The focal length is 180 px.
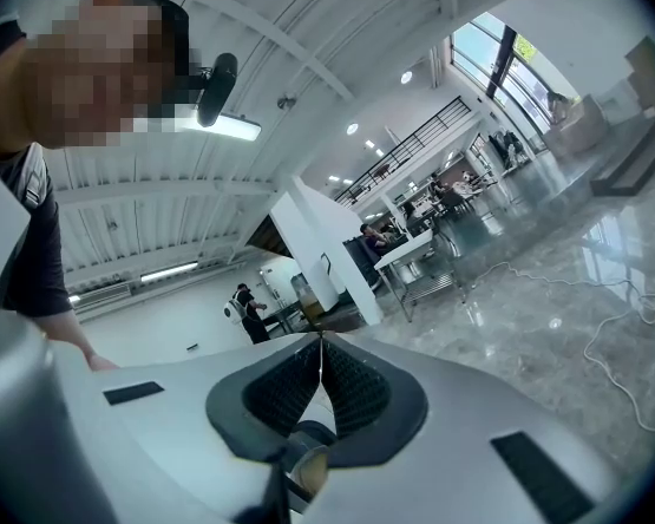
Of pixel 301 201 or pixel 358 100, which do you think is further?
pixel 301 201

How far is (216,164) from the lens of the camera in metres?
1.826

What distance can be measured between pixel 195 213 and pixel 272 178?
1.414m

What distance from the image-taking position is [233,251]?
3.984 meters

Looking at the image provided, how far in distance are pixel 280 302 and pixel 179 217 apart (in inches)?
123.71

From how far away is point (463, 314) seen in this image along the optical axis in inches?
58.13

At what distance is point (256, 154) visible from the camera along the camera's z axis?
206.6cm

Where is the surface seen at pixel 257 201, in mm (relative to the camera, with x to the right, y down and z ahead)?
(-1309, -1131, 3071)

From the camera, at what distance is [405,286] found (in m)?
2.277

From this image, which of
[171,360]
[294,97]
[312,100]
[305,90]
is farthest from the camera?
[171,360]

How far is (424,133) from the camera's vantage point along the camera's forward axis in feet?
17.668

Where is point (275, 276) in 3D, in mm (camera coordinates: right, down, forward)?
(-1414, 416, 4752)

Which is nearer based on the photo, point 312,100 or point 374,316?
point 312,100

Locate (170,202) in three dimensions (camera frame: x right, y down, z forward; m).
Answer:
(-2.139, -0.769, 1.841)

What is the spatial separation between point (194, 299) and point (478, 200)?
7.845m

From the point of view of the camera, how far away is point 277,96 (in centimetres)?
140.0

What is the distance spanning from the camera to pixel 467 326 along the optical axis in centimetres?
130.4

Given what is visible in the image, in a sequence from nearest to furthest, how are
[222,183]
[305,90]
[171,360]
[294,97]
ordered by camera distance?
[294,97]
[305,90]
[222,183]
[171,360]

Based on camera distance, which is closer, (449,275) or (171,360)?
(449,275)

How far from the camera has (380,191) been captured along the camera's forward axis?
6719 millimetres

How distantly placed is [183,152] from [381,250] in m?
3.267

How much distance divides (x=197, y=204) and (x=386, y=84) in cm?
315.4

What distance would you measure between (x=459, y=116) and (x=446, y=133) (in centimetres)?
92.1
